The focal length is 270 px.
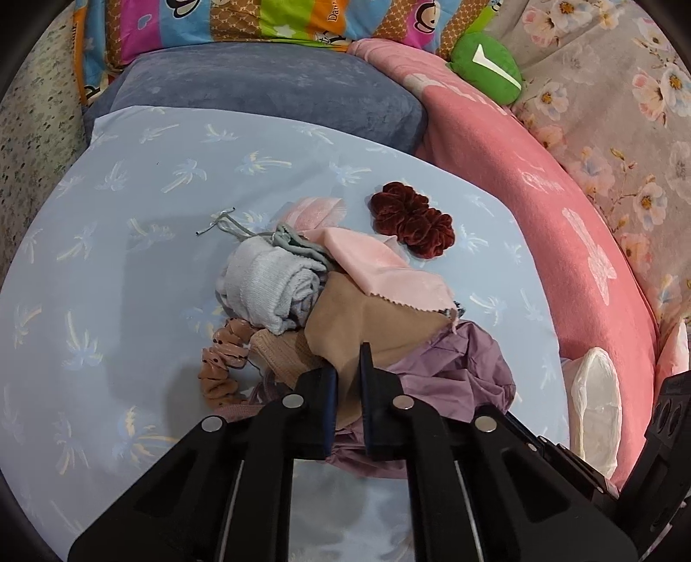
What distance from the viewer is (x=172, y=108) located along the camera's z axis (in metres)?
0.254

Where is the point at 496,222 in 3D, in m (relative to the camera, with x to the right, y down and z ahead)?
(0.213, -0.089, 0.343)

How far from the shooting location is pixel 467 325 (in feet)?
0.541

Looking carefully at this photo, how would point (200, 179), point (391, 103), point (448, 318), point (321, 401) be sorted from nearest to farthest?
1. point (321, 401)
2. point (448, 318)
3. point (200, 179)
4. point (391, 103)

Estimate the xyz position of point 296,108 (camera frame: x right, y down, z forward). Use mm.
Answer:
(-102, -322, 407)

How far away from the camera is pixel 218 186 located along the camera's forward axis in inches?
8.28

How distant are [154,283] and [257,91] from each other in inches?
15.13

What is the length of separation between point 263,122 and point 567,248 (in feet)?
1.713

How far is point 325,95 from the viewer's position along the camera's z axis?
423 millimetres

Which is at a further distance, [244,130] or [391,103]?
[391,103]

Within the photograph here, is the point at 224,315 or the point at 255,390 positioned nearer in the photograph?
the point at 255,390

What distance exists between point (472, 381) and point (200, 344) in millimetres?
176

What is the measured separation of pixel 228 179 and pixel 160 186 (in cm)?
7.0

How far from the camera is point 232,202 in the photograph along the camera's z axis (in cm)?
20.7

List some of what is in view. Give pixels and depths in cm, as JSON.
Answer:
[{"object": "light blue palm-print sheet", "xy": [130, 303], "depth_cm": 13.9}, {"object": "dotted orange scrunchie", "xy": [223, 363], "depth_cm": 13.6}, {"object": "pink blanket", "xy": [540, 208], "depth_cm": 38.6}, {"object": "tan cloth", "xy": [380, 320], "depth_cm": 13.0}, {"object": "rolled white sock", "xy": [277, 281], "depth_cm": 12.7}, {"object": "pink cloth", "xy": [380, 264], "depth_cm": 14.8}]

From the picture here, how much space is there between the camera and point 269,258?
0.134 metres

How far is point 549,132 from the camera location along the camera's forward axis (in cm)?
74.2

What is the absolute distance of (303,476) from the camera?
5.11 inches
